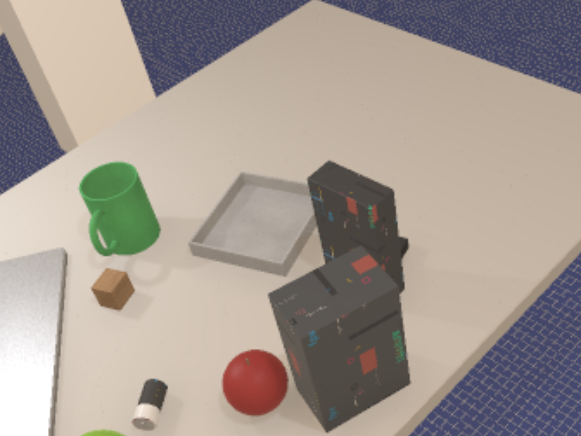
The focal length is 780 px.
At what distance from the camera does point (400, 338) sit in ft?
2.53

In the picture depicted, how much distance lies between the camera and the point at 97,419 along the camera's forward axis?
87.4 centimetres

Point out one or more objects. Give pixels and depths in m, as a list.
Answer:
- mug [120,213]: 1.014 m
- battery [149,405]: 0.844 m
- box [343,336]: 0.725 m

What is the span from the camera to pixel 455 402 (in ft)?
5.92

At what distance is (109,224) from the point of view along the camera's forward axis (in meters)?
1.02

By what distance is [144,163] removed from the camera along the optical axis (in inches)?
47.51

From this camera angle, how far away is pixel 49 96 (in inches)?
102.19

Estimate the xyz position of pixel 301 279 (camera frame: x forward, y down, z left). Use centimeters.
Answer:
(75.0, 5.9, -1.1)

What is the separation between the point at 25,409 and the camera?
88.9 cm

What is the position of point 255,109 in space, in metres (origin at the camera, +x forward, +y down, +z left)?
(1.260, -0.172, 0.055)

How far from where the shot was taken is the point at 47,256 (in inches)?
42.16
